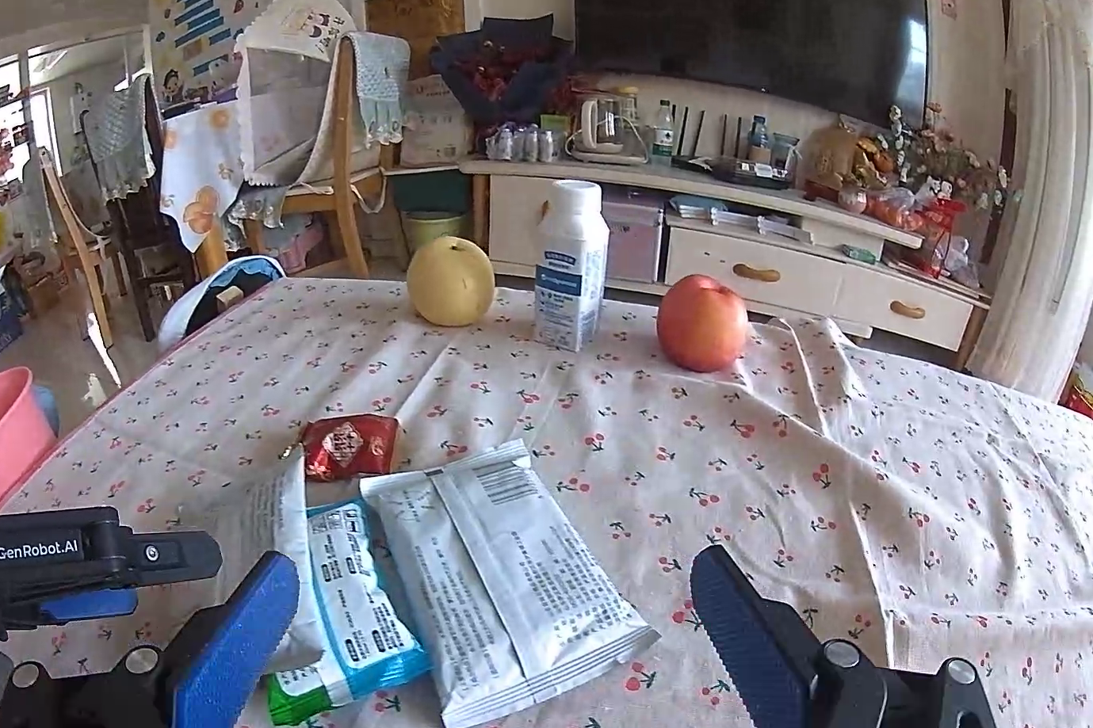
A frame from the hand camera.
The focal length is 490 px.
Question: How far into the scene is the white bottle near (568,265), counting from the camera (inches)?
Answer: Maybe 14.1 inches.

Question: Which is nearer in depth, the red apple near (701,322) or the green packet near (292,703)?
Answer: Looks like the green packet.

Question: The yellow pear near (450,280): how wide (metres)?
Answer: It's about 0.080 metres across.

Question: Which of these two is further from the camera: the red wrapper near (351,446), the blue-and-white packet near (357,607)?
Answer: The red wrapper is farther.

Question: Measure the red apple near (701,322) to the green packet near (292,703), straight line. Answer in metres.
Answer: Just about 0.355 metres.

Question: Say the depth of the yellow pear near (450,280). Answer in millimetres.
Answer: About 405 millimetres.

